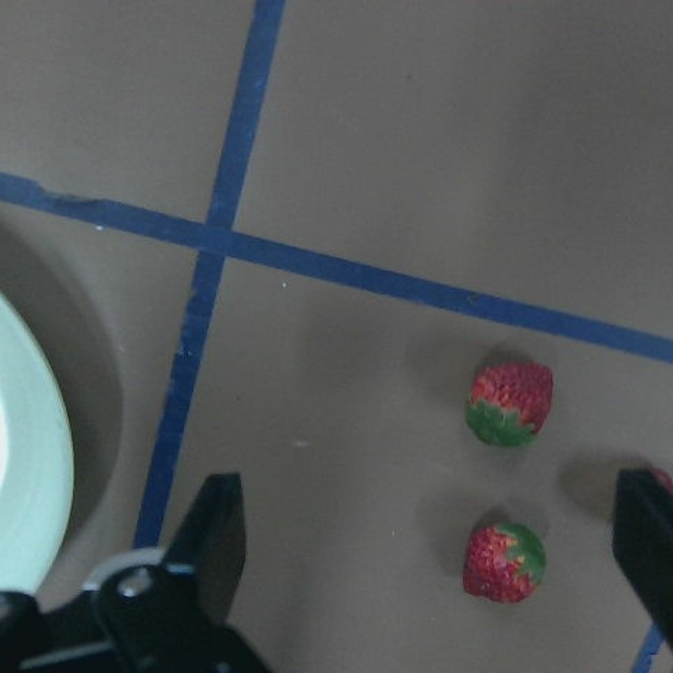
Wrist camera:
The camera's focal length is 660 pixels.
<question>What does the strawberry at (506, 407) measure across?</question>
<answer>About 3 centimeters.</answer>
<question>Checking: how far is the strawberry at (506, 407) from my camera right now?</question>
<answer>About 24 centimeters.</answer>
